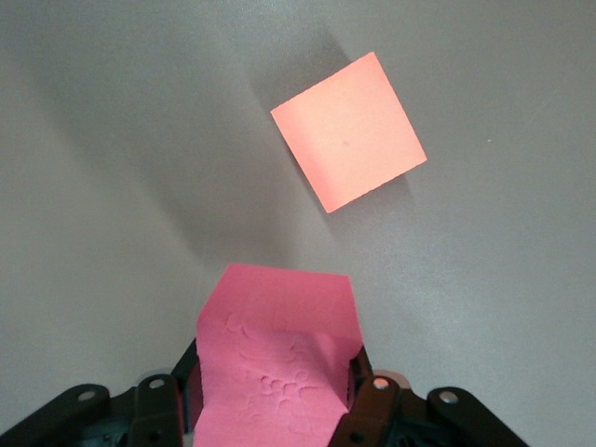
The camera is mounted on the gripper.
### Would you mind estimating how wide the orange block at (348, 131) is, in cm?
5.9

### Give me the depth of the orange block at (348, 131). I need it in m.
0.184

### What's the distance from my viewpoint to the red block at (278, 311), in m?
0.138

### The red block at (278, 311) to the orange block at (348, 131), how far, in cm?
9.9

